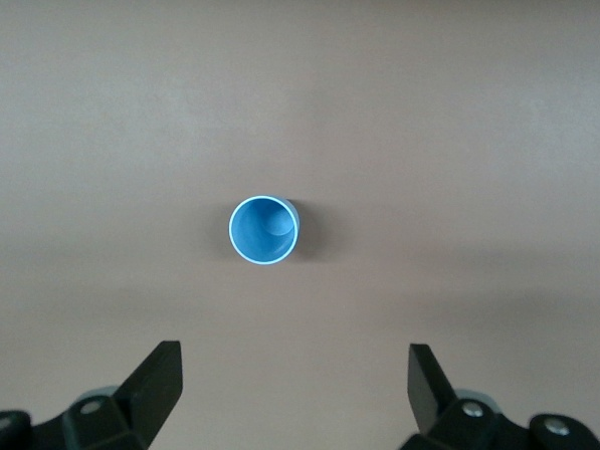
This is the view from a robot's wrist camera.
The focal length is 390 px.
Along the tool axis, the light-blue cup sits beyond the tool tip by 382mm.
To reach the light-blue cup, the hand has to go left.
